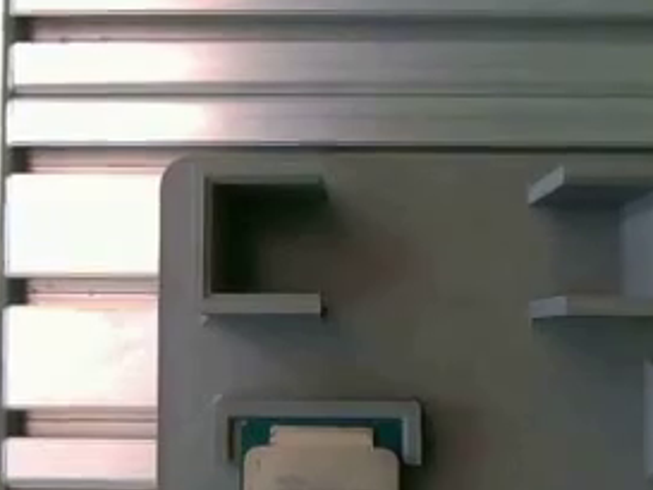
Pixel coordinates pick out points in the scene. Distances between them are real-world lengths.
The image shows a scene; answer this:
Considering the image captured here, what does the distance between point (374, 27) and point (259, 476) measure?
138 mm

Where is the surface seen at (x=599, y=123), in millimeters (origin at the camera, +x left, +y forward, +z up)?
(-82, 289, 36)

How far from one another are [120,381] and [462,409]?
0.333ft

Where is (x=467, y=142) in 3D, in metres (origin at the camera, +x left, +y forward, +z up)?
(-0.042, 0.288, 0.031)

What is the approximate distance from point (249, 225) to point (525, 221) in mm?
80

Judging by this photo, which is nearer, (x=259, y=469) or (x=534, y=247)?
(x=259, y=469)

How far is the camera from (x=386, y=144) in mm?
288

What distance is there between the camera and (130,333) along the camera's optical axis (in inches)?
11.13

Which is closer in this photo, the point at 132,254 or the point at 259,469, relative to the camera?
the point at 259,469

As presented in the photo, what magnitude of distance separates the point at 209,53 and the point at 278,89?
0.02 m

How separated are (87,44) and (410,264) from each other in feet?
0.39

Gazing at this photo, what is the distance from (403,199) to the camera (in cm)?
28.1

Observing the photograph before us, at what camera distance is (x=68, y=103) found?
28.9 centimetres

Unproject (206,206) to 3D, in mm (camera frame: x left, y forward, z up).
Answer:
(30, 241, 10)

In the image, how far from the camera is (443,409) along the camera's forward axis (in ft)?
0.90

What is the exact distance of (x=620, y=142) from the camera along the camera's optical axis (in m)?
0.29

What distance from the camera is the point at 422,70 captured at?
0.952 ft

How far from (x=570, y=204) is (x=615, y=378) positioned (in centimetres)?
5.3

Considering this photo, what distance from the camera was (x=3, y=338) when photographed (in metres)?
0.28

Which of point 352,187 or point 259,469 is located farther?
point 352,187

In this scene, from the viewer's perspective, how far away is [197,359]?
27.5 centimetres
